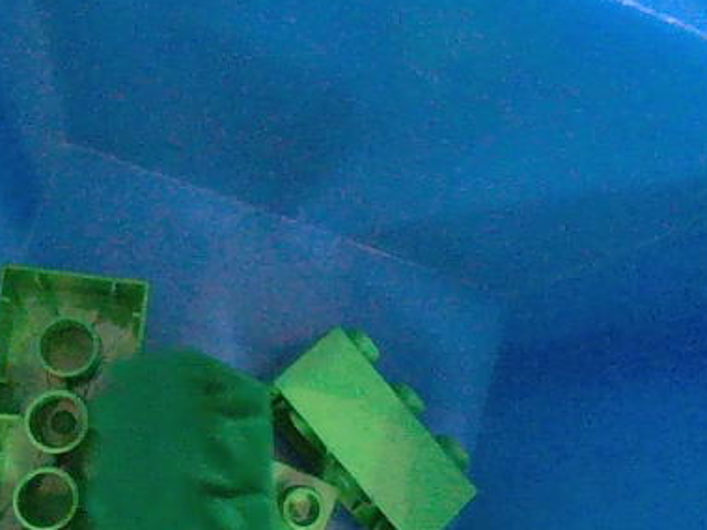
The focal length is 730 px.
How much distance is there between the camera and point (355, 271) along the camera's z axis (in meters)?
0.19

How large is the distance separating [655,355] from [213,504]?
0.09m

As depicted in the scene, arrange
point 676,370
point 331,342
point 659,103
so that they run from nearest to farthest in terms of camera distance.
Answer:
point 659,103 → point 676,370 → point 331,342

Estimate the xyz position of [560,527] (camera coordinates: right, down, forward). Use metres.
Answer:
(0.042, 0.053, 0.147)

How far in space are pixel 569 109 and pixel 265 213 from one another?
8.9cm

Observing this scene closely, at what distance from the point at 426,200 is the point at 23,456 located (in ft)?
0.33

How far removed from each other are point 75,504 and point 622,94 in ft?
0.41

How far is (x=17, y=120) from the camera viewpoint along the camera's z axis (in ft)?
0.44

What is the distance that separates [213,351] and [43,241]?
0.05 m

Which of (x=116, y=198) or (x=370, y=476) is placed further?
(x=116, y=198)

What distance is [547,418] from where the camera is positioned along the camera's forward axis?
0.545 feet

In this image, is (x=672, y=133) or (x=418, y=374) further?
(x=418, y=374)

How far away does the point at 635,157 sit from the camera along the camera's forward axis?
123 mm

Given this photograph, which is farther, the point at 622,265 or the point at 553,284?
the point at 553,284

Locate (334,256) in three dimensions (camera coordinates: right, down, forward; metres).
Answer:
(-0.005, -0.002, 0.190)

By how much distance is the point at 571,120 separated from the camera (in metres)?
0.12

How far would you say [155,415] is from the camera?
128 mm

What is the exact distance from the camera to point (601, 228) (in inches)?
5.72

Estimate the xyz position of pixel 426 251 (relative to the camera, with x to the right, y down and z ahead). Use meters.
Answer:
(0.017, -0.003, 0.181)

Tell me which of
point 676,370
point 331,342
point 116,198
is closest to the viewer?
point 676,370

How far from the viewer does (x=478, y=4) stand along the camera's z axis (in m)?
0.10

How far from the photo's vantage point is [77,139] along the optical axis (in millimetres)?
174

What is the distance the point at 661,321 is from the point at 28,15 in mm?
125
